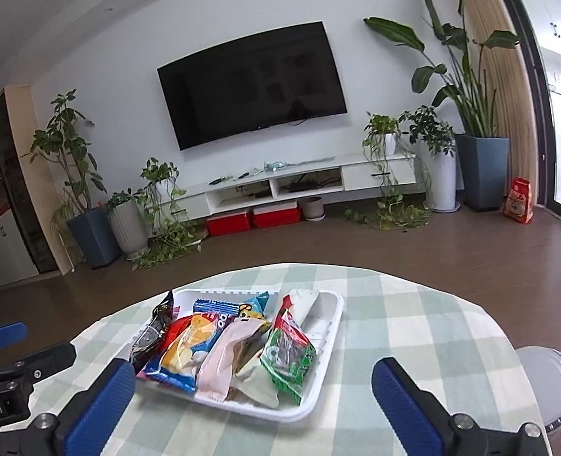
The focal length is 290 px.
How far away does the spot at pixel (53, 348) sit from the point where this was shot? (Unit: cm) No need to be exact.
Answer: It's 13 centimetres away.
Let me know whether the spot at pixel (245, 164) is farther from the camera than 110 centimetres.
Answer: yes
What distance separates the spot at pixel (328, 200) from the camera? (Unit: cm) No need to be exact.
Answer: Its depth is about 226 centimetres.
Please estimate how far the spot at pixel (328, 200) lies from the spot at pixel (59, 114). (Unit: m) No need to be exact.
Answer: That's roughly 2.58 metres.
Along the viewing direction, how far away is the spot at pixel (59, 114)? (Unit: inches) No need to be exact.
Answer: Estimated at 77 inches.
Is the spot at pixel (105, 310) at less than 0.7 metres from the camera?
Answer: no
